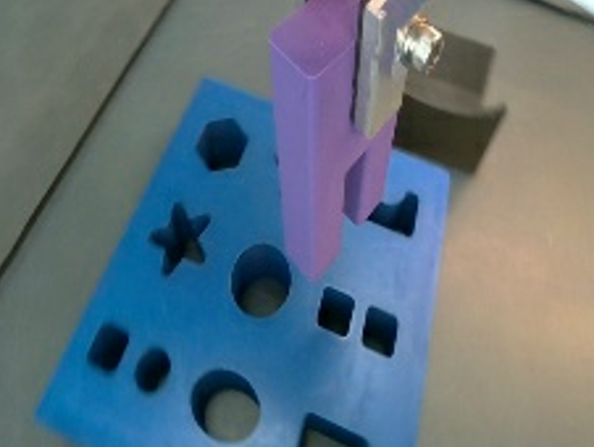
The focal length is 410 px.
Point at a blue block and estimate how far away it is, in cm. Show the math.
Position in the image: (177, 322)
Edge pixels: (113, 258), (425, 377)
Size in the image = sqrt((425 - 113)^2 + (377 - 258)^2) = 334 px
True size: about 22.6 cm
Depth = focal length * true size / size in the image = 410 * 22.6 / 334 = 27.7 cm
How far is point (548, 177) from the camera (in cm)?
40.7
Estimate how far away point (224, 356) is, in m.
0.271
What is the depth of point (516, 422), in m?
0.311
